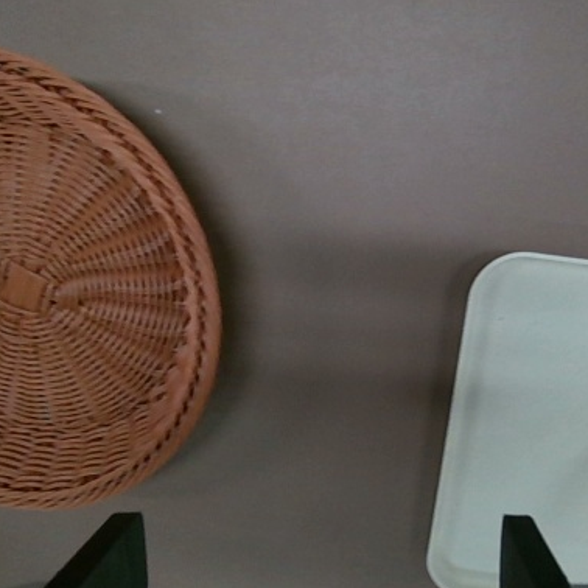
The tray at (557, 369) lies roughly 28.3 cm from the fingertips.
